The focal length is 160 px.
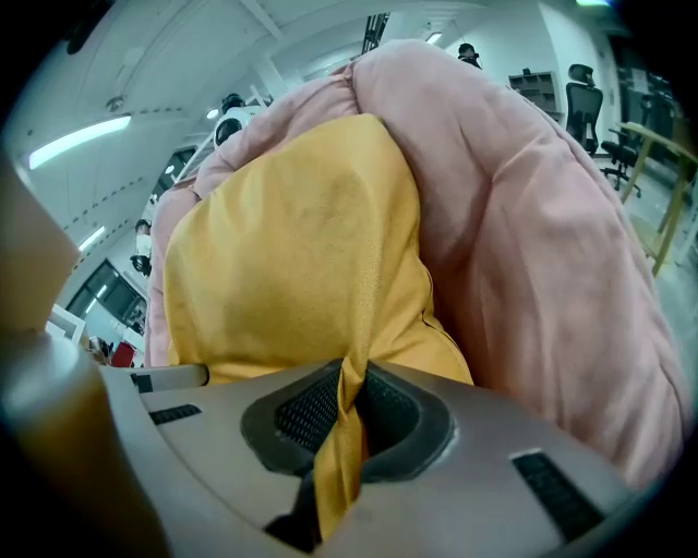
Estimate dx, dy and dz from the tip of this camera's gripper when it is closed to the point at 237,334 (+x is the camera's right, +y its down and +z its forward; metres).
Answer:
(-0.091, -0.005, 0.014)

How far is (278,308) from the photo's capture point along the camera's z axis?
116mm

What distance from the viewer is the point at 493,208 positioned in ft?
0.359

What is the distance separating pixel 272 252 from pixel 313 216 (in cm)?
4.2

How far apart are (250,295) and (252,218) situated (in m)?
0.064

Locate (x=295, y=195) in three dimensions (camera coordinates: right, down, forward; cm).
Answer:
(-4.6, -6.7, 12.3)

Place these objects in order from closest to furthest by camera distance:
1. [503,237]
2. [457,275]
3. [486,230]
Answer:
[503,237], [486,230], [457,275]

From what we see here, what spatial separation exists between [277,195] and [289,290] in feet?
0.265

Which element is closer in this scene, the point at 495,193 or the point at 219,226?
the point at 495,193

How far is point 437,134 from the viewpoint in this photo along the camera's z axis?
0.384ft

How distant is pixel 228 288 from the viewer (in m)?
0.121

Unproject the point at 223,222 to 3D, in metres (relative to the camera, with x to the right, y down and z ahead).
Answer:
(-0.122, -0.052, 0.128)

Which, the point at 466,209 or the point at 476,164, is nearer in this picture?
the point at 476,164

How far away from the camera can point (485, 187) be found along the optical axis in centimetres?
11.5

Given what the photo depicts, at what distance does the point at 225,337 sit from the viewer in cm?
12.2

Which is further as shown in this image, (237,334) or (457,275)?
(457,275)

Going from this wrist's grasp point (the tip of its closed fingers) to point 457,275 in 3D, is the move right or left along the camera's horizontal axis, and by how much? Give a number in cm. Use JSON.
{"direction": "right", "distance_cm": 12.3}

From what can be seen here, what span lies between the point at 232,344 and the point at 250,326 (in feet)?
0.098

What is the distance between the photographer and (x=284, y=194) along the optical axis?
124 millimetres

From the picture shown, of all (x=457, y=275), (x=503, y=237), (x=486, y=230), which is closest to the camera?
(x=503, y=237)

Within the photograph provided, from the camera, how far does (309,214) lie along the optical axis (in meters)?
0.120

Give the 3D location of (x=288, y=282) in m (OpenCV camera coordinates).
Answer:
(-0.046, 0.004, 0.116)

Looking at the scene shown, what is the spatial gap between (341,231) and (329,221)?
0.040ft

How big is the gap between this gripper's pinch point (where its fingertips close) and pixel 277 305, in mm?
59

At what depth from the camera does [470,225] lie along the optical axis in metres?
0.139

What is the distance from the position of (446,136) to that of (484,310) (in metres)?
0.163
